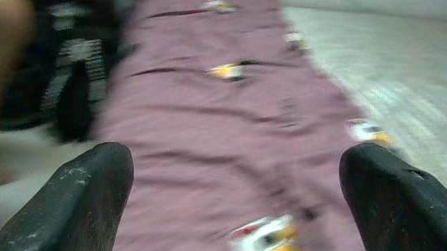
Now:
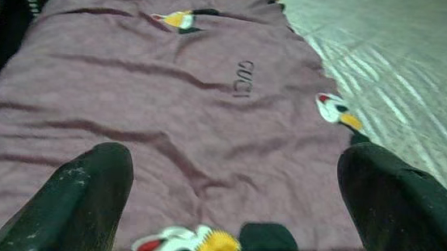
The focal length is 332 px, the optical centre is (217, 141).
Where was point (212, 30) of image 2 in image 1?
[256, 76]
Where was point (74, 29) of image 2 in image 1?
[149, 86]
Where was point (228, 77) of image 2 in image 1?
[277, 111]
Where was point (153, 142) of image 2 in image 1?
[230, 163]
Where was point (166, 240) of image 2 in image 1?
[257, 229]
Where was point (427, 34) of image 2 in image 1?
[439, 61]
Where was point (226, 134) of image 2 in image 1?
[285, 154]
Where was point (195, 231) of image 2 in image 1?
[277, 222]
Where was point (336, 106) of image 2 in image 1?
[368, 127]
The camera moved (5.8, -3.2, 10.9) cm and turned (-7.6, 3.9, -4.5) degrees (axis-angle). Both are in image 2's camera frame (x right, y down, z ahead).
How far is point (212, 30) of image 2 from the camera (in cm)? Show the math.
In image 1: (256, 76)
Lens distortion: small
Corrected for the turn = (256, 76) rotated by (7.6, -3.9, 4.5) degrees = (241, 32)
Disparity in x = 241 - 212 = 29 px
Pixels from centre = 241 - 217 = 24 px
Depth = (focal length × move right - pixels from centre × move ahead) / disparity = (332 × 5.8 - 24 × 10.9) / 29 = (1925.6 - 261.6) / 29 = 1664 / 29 = 57.4 cm
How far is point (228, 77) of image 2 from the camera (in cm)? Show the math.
In image 1: (277, 111)
Lens distortion: small
Corrected for the turn = (277, 111) rotated by (7.6, -3.9, 4.5) degrees = (259, 70)
Disparity in x = 259 - 228 = 31 px
Pixels from centre = 259 - 217 = 42 px
Depth = (focal length × move right - pixels from centre × move ahead) / disparity = (332 × 5.8 - 42 × 10.9) / 31 = (1925.6 - 457.8) / 31 = 1467.8 / 31 = 47.3 cm
